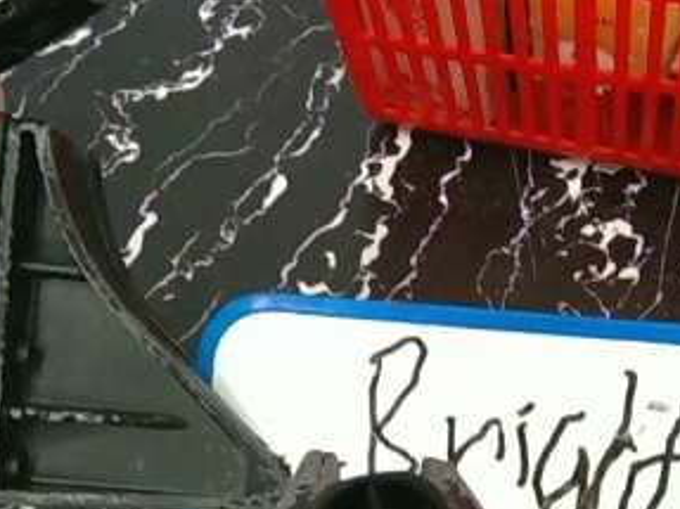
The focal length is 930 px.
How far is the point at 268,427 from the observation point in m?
0.26

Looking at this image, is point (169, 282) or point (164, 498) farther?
point (169, 282)

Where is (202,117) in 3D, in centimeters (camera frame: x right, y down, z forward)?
(-8.0, -8.0, 57.0)

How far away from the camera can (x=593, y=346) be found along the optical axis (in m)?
0.24

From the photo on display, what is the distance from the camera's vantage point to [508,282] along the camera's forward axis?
1.454 ft

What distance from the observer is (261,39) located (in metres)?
0.62

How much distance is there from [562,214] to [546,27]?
9.4 centimetres

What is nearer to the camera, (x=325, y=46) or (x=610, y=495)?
(x=610, y=495)

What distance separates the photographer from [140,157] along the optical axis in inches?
21.80

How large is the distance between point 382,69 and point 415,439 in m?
0.29

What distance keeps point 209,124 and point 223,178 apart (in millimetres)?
51

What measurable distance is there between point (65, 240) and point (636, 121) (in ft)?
0.99

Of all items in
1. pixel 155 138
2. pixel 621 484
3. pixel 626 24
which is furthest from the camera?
pixel 155 138

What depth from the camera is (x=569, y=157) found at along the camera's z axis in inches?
19.50

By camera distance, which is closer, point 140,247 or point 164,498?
point 164,498

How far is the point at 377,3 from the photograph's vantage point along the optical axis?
0.46 meters

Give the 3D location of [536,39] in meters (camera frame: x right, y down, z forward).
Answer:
(0.094, -0.101, 0.449)

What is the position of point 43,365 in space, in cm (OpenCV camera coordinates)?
(-7.9, 3.0, 25.1)

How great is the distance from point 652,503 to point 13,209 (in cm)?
18.0

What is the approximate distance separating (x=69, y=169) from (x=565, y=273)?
258 mm

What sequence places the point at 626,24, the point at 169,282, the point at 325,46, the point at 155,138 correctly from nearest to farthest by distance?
1. the point at 626,24
2. the point at 169,282
3. the point at 155,138
4. the point at 325,46

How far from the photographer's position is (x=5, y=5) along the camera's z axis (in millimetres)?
252

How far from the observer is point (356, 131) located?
539 mm
